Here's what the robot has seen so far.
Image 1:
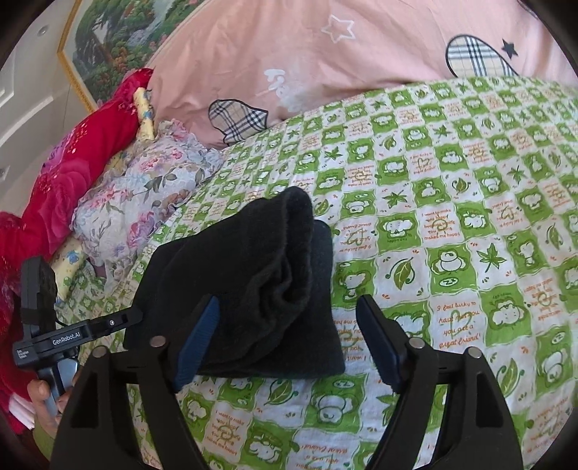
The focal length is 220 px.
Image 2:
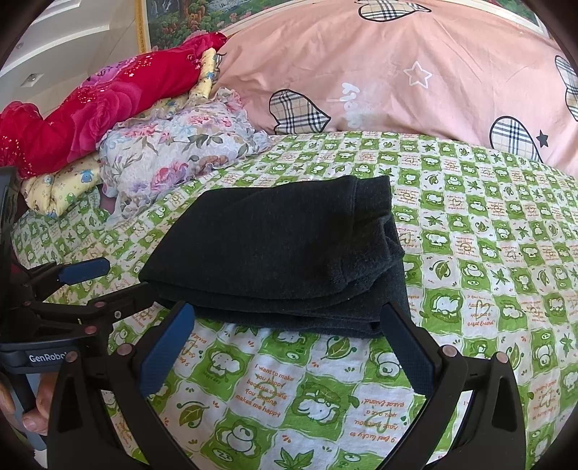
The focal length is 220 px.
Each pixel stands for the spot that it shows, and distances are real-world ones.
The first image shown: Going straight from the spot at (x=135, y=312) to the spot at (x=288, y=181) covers 25.9 cm.
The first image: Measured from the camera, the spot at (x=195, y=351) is 7.6 cm away.
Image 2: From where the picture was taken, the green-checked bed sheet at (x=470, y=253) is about 18.9 cm away.
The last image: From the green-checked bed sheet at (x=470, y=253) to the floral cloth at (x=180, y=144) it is 57.2 cm.
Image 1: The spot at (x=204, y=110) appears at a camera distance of 47.8 cm.
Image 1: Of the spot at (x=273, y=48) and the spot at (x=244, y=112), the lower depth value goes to the spot at (x=273, y=48).
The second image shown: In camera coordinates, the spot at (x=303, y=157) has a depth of 42.4 cm.
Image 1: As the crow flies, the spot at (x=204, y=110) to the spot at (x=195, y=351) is 57.6 cm.
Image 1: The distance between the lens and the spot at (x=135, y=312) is 18.6 cm.
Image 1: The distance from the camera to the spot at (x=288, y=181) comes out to 31.1 cm.
